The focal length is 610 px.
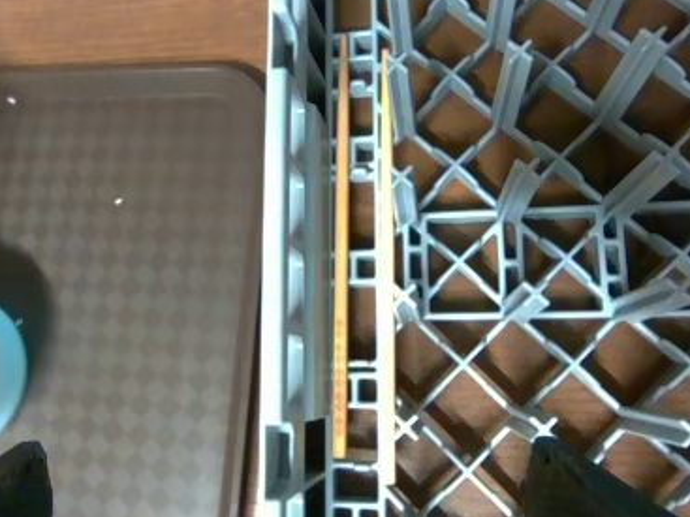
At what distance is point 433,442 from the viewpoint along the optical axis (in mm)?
328

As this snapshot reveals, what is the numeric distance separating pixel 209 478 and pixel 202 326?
0.088 meters

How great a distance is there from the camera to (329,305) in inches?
12.99

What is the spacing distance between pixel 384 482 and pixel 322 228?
5.31 inches

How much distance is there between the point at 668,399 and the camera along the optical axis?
0.311 metres

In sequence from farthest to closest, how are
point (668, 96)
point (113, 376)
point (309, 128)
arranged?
point (113, 376) → point (668, 96) → point (309, 128)

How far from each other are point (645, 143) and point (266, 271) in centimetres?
21.1

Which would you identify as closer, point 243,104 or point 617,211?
point 617,211

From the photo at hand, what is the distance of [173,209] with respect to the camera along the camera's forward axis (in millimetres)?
377

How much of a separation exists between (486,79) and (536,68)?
2.7 cm

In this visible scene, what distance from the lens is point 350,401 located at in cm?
32.9

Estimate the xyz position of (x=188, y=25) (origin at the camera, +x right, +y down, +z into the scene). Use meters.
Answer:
(-0.105, -0.156, 0.403)

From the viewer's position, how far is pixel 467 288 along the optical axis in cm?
33.4

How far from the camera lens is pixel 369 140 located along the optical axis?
0.351 meters

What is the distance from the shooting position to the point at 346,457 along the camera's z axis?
32.5 cm

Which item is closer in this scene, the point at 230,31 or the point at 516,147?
the point at 516,147

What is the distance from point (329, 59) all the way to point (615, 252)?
19.0 centimetres

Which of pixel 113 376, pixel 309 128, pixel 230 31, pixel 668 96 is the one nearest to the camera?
pixel 309 128

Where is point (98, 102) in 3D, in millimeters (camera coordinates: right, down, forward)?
(-167, -105, 400)

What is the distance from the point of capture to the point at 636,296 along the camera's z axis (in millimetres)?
306

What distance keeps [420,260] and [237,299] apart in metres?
0.109

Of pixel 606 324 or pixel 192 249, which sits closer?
pixel 606 324

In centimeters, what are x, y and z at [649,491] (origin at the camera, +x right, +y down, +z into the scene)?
(14.9, 11.5, 31.0)
